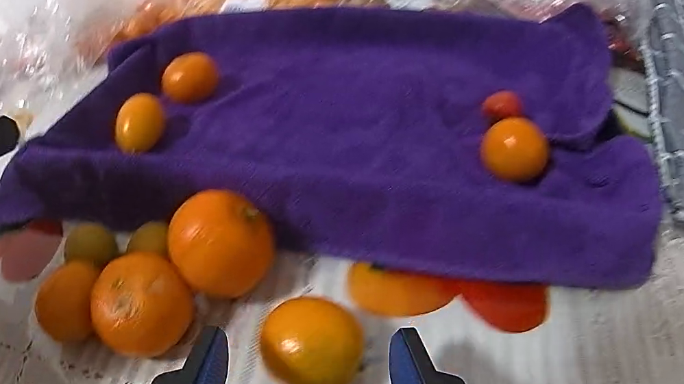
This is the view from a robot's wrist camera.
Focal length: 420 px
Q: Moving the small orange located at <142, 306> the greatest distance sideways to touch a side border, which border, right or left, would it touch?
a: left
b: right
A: b: right
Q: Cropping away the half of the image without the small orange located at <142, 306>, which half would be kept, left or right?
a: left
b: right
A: a: left
